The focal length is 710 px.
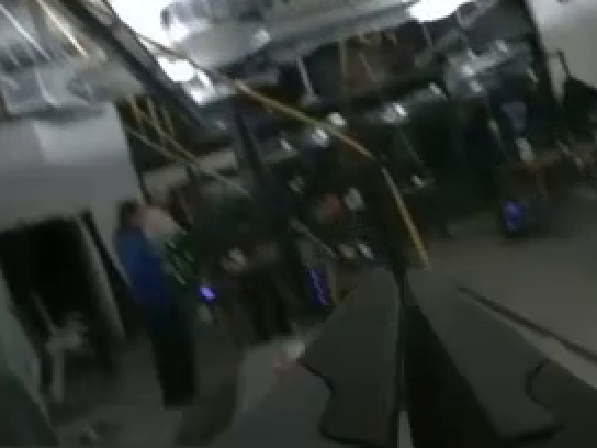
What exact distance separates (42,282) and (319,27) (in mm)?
2667

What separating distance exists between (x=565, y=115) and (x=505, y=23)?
0.815 m

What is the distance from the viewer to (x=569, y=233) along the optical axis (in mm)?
5526

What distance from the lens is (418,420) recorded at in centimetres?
9.1

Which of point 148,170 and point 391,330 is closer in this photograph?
point 391,330

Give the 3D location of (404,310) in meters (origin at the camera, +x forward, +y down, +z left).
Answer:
(0.091, 0.011, -0.014)

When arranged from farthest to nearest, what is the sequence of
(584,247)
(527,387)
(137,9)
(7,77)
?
1. (584,247)
2. (7,77)
3. (137,9)
4. (527,387)

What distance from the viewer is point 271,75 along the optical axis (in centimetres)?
526.2

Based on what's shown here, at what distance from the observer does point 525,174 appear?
5241 millimetres

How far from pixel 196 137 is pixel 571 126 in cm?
271.5

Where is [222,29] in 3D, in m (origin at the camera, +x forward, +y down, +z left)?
(4.919, -1.356, 0.523)

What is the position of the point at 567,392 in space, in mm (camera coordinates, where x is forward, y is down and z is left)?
(68, 16, -26)

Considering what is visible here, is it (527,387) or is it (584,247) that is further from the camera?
(584,247)

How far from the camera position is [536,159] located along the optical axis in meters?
5.182

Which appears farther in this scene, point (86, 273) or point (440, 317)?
point (86, 273)

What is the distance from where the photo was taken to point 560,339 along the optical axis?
12.828 ft

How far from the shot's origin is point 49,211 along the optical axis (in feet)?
16.887

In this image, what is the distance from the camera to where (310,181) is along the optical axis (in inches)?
183.82

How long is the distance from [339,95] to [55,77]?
78.70 inches

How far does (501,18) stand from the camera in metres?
5.163

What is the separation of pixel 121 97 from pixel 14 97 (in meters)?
0.771

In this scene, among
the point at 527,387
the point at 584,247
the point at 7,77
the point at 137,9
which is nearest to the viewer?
the point at 527,387

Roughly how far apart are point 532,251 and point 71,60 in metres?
3.724
